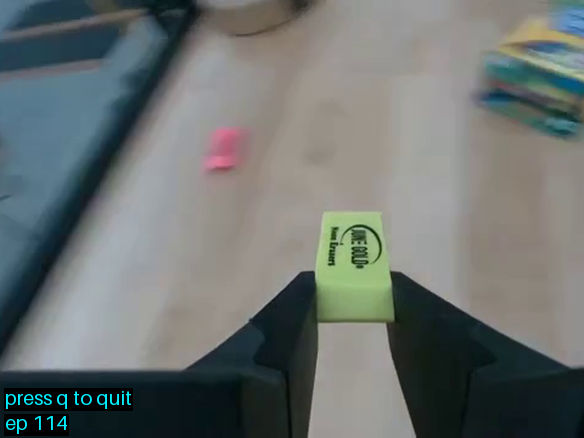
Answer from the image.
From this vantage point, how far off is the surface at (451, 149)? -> approx. 26.2 cm
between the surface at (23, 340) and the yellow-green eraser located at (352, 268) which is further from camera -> the surface at (23, 340)
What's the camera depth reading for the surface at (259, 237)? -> approx. 27.4 cm
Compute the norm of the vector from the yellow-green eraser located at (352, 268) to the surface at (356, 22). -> approx. 34.8 cm
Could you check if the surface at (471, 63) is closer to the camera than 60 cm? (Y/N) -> Y
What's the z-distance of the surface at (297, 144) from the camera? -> approx. 31.4 cm
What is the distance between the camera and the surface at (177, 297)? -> approx. 26.9 cm
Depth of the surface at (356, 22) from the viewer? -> approx. 38.1 cm
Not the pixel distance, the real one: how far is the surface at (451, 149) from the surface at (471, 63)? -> approx. 8.8 cm
